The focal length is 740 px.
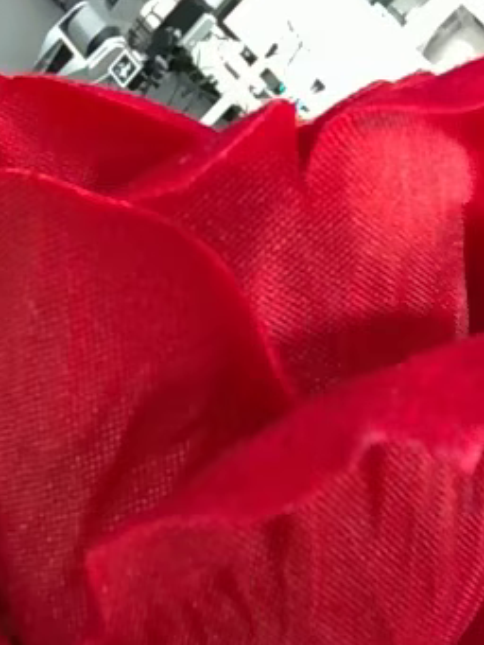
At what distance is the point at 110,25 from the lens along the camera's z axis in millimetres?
2190

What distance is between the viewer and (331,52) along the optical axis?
169.60 inches

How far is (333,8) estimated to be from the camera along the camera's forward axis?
4337 millimetres

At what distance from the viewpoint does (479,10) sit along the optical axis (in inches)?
198.48

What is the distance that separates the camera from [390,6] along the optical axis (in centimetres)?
519.5

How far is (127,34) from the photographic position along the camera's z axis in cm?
237.3

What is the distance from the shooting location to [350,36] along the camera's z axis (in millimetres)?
4450
